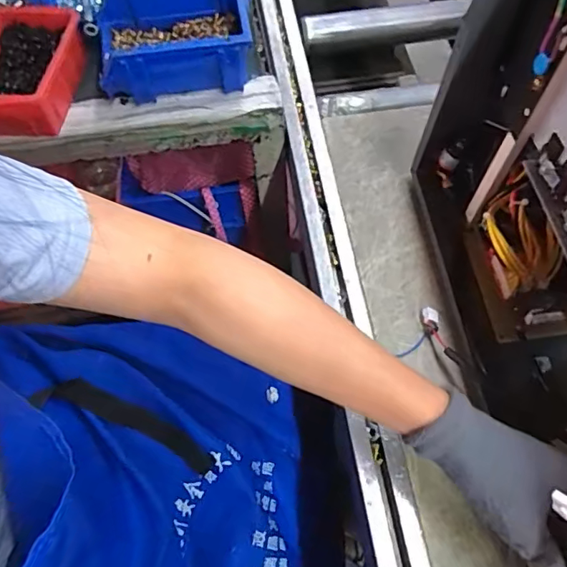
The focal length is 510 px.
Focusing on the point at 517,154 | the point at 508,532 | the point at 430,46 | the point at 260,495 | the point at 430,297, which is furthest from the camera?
the point at 430,46

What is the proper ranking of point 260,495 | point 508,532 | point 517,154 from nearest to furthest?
point 508,532
point 517,154
point 260,495

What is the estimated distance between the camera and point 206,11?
0.561 meters

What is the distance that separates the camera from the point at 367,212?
0.521 meters

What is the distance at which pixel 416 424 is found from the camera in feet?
1.082

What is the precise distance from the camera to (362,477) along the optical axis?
0.410 m

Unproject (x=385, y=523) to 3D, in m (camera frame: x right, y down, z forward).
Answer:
(0.080, 0.188, 0.398)

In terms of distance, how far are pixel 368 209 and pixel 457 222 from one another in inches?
3.54

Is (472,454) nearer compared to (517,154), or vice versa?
(472,454)

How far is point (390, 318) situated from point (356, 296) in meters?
0.039

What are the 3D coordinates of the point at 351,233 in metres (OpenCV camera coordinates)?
(0.069, -0.051, 0.512)

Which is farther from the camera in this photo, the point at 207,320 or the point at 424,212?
the point at 424,212

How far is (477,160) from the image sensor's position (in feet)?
1.603

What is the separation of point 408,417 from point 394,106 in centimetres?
40.8

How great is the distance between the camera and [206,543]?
1.694ft

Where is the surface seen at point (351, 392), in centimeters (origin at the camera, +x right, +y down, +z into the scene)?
(4.6, 7.3, 34.2)

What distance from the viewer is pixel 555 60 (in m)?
0.324

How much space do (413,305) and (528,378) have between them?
0.114m

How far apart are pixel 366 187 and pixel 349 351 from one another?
0.812ft

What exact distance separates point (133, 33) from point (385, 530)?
556 mm

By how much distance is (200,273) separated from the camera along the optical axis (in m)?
0.333

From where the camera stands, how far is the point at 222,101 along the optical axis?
0.558 metres
